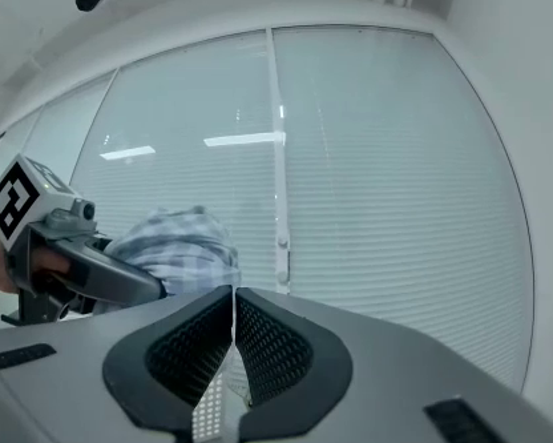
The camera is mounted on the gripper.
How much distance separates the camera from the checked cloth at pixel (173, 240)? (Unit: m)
0.154 m
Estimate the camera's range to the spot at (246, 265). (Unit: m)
0.625 m
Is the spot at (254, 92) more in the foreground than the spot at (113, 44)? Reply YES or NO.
YES
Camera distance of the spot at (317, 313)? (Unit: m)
0.089 m
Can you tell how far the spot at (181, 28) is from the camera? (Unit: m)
0.936 m
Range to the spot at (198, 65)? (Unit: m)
0.824 m
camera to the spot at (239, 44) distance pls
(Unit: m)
0.848 m
